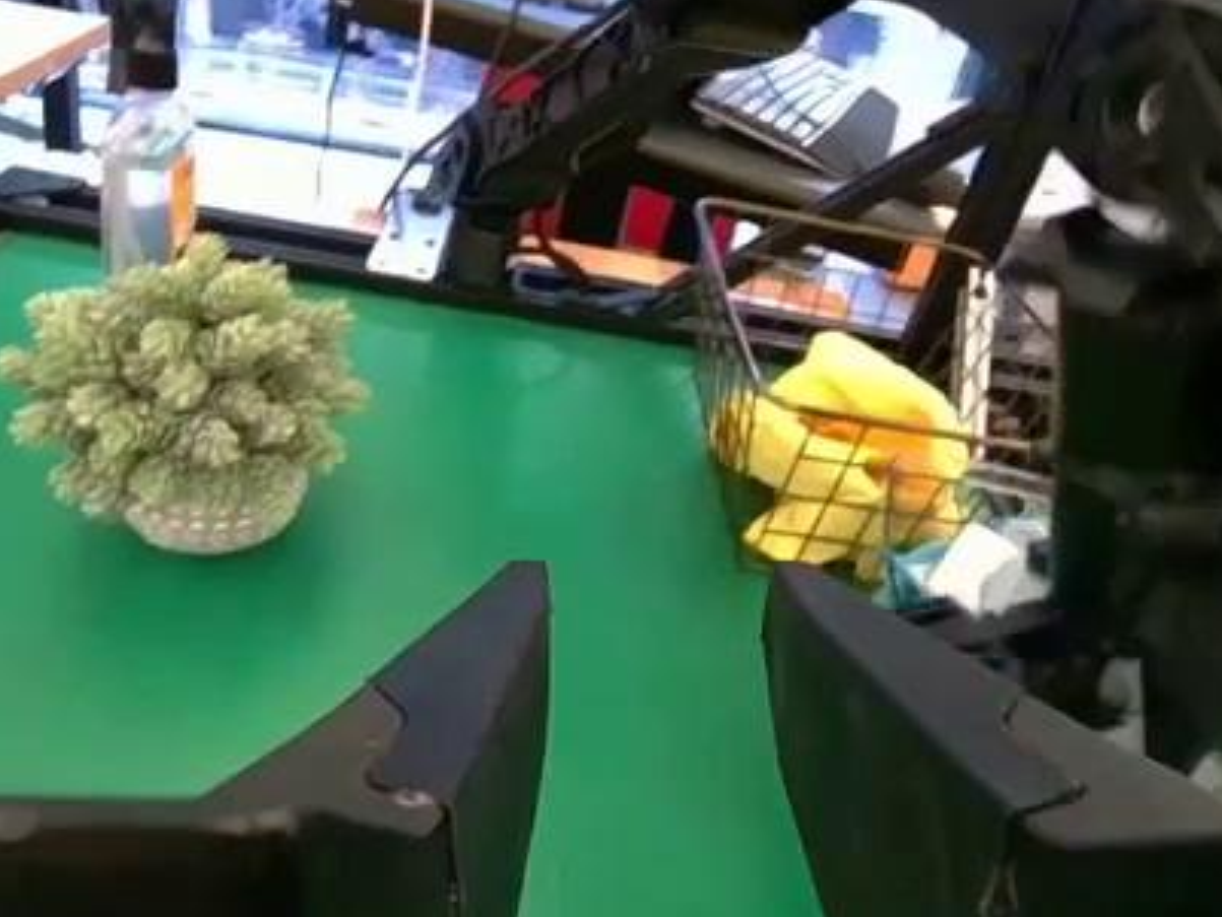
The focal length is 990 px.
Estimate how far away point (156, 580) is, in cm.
47.0
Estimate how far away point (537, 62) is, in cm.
67.3
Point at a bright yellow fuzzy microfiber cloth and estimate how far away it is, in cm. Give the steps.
Pixel: (857, 473)
Edge pixels: (744, 539), (940, 394)
Apparent size = sqrt((940 - 744)^2 + (539 - 394)^2) = 244 px
Actual size: about 13.6 cm
Distance from the camera = focal length * actual size / apparent size = 990 * 13.6 / 244 = 55.2 cm
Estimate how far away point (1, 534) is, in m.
0.48
